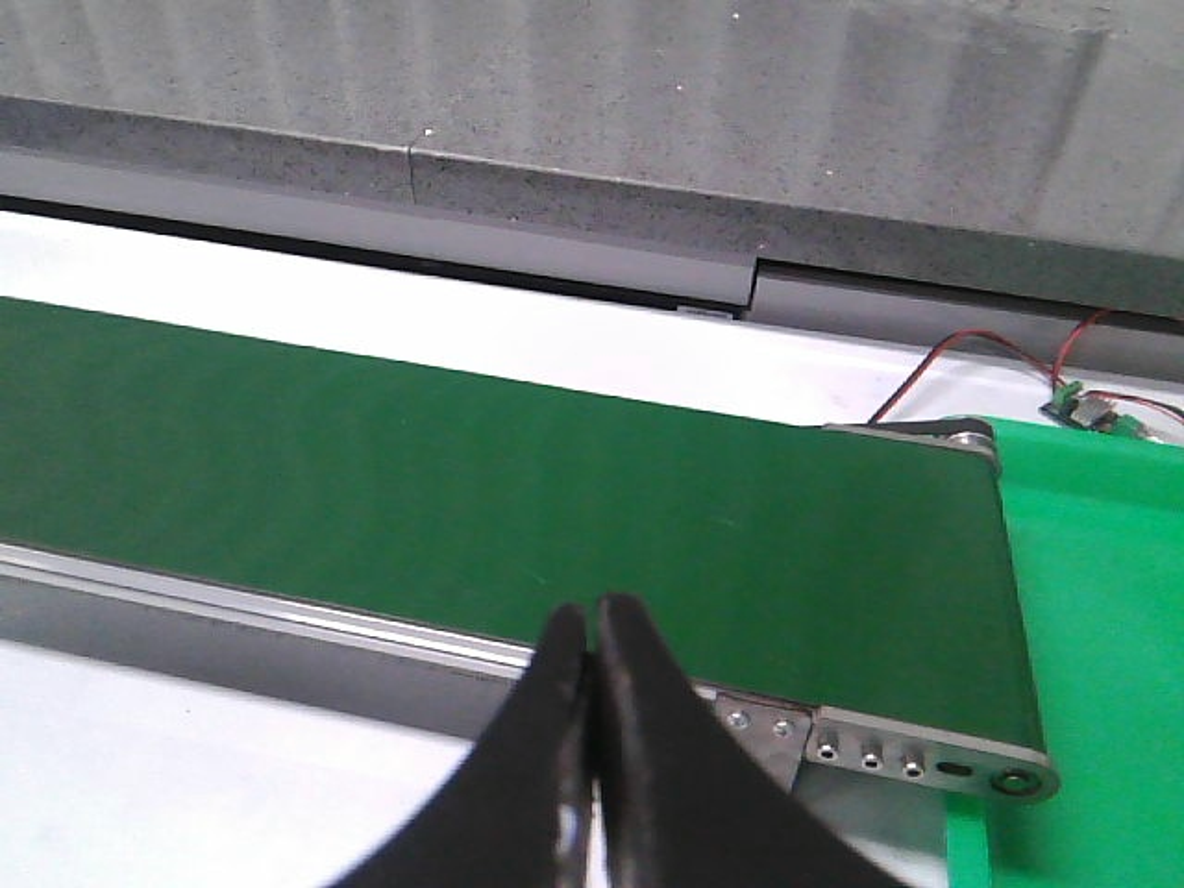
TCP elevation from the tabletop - 230mm
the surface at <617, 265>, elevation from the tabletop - 23mm
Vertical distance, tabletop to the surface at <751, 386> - 0mm
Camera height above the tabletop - 333mm
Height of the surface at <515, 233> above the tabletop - 37mm
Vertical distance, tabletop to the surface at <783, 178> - 86mm
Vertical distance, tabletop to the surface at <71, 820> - 0mm
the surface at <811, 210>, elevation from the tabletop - 85mm
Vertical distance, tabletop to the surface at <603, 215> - 65mm
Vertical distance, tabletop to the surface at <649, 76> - 86mm
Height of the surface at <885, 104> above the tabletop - 83mm
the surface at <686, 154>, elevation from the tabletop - 87mm
